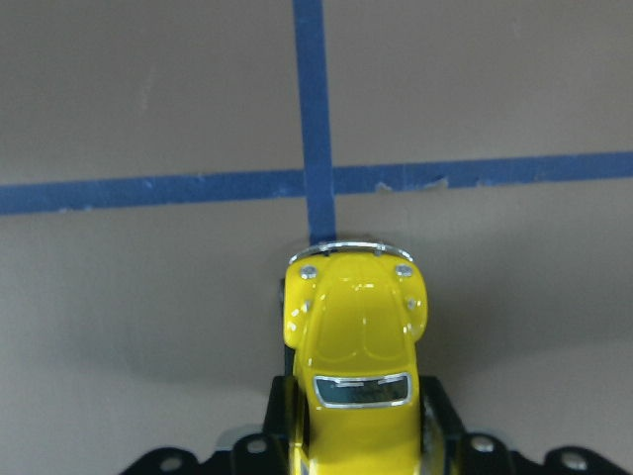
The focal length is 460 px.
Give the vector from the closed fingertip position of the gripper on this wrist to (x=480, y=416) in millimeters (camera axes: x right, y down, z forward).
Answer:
(52, 13, 21)

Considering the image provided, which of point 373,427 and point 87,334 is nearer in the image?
point 373,427

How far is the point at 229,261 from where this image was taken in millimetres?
164

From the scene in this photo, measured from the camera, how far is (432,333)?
0.175 m

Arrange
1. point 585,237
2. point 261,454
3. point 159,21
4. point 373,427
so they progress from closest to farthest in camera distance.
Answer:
point 261,454 → point 373,427 → point 159,21 → point 585,237

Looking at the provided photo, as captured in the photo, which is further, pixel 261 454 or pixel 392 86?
pixel 392 86

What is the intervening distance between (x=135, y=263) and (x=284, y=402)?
0.072 m

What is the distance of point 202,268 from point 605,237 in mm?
154

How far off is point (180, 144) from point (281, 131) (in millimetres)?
35

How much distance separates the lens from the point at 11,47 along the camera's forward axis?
0.148 m

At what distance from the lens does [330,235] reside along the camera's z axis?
0.545ft

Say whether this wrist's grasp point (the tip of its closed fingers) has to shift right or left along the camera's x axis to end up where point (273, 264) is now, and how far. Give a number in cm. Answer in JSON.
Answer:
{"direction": "left", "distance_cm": 2.9}

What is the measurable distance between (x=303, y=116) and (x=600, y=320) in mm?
142

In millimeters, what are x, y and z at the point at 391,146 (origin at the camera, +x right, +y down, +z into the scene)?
(25, -32, 164)

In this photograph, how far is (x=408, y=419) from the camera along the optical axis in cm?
13.2

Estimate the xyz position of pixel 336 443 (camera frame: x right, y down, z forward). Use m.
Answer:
(0.005, 0.059, 0.131)

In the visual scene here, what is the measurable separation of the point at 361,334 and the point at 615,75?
13.6cm

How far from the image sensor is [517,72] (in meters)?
0.166

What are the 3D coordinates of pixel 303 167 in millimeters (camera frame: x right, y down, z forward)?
(-6, -24, 162)

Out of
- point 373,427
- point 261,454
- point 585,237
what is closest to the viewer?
point 261,454

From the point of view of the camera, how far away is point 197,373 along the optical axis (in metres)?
0.168

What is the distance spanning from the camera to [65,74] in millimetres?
150

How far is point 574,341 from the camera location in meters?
0.182

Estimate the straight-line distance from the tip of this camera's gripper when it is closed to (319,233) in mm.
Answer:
61

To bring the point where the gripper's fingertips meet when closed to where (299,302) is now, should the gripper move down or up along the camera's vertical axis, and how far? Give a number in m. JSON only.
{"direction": "up", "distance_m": 0.038}

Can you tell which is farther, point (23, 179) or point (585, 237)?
point (585, 237)

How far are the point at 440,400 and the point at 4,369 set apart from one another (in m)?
0.150
